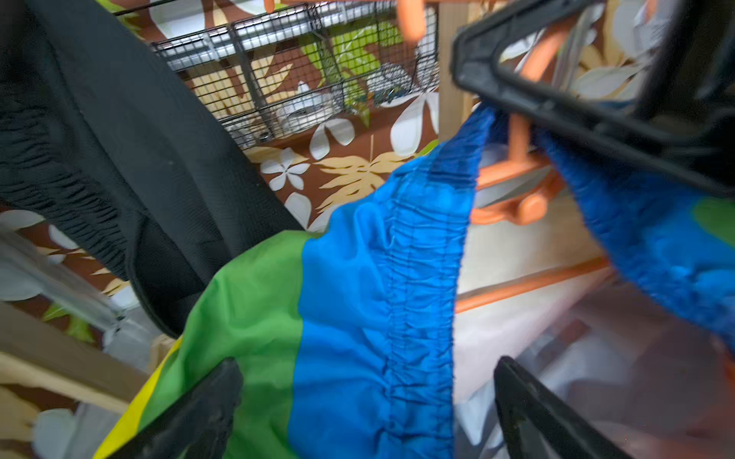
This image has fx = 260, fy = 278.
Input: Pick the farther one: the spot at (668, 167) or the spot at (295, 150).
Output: the spot at (295, 150)
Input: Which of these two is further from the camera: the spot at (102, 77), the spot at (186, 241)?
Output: the spot at (186, 241)
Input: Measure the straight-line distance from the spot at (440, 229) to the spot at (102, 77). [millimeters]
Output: 121 millimetres
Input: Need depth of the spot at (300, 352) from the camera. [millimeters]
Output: 103 millimetres
